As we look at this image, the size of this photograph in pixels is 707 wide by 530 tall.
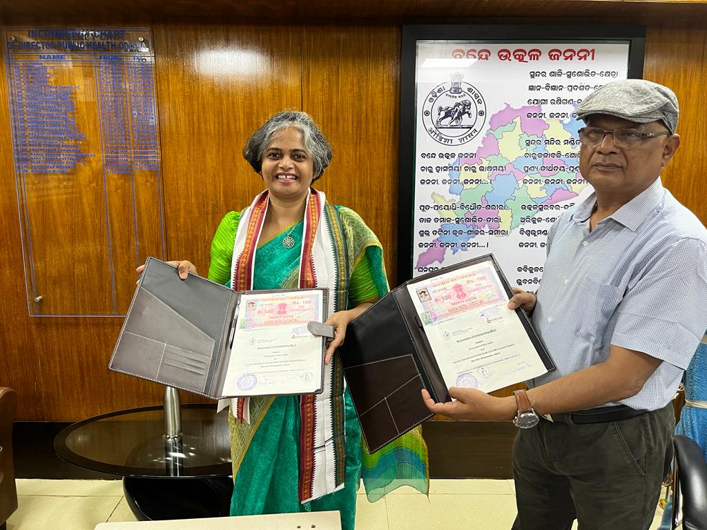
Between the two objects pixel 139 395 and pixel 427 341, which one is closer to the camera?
pixel 427 341

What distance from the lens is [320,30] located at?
7.81 ft

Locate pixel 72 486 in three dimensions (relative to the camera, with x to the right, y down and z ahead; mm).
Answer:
(-1479, 1170, 2566)

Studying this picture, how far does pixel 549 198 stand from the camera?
252 cm

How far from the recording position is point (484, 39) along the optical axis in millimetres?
2348

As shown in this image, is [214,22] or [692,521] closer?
[692,521]

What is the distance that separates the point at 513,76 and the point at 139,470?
2446 mm

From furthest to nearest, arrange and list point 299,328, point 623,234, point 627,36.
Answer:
1. point 627,36
2. point 299,328
3. point 623,234

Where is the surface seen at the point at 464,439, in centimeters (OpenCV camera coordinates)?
(62, 98, 273)

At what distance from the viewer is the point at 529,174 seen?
251cm

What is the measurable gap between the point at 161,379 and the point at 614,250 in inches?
45.8

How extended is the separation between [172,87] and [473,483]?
2.57 m

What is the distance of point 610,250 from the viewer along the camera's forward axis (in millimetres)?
1146

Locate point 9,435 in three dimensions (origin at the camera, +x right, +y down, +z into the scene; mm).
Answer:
(-1528, 759, 2162)

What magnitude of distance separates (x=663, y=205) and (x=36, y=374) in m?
2.99

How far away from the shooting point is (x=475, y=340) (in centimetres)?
123

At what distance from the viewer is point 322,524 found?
116 cm

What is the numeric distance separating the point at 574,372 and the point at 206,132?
2.06 metres

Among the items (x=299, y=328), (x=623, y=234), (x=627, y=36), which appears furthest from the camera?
(x=627, y=36)

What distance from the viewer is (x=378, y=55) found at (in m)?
2.41

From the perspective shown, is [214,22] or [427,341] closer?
[427,341]

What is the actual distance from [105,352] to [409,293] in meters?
2.04

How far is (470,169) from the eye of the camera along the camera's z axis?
250cm
